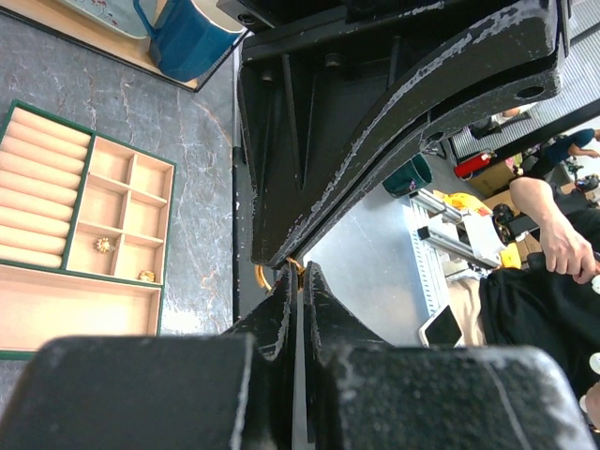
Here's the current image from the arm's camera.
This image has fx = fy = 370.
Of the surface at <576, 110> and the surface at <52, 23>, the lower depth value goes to the surface at <52, 23>.
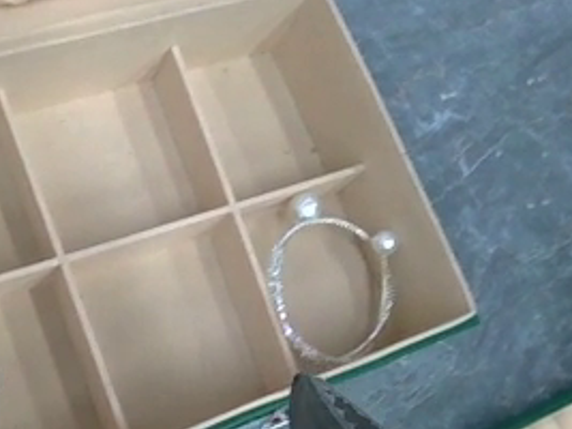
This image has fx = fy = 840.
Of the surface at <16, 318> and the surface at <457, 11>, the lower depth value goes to the surface at <16, 318>.
